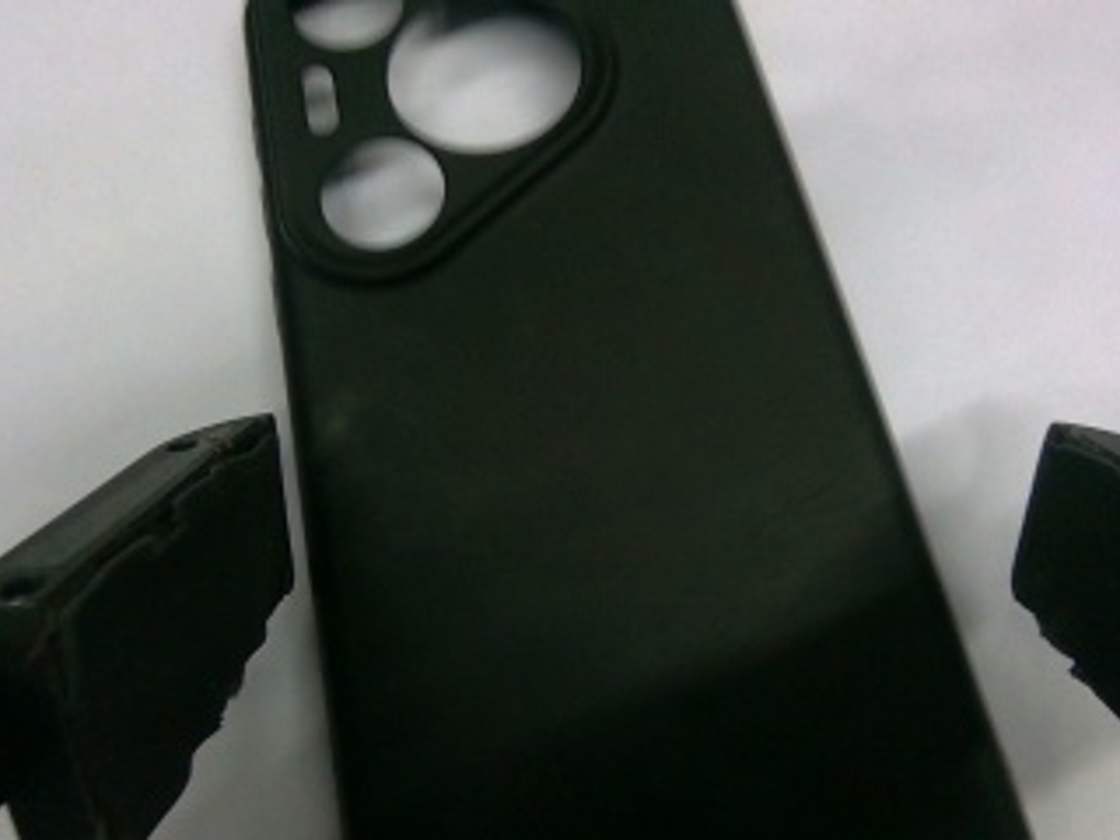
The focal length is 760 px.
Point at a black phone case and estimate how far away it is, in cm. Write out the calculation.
Pixel: (593, 460)
Opposite edges: (300, 461), (869, 391)
Size in pixels = sqrt((869 - 300)**2 + (461 - 391)**2) = 573 px
True size ~ 7.4 cm
Distance = focal length * true size / size in pixels = 760 * 7.4 / 573 = 9.8 cm
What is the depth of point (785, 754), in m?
0.090
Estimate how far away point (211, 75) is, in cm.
12.3
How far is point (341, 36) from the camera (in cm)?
12.4
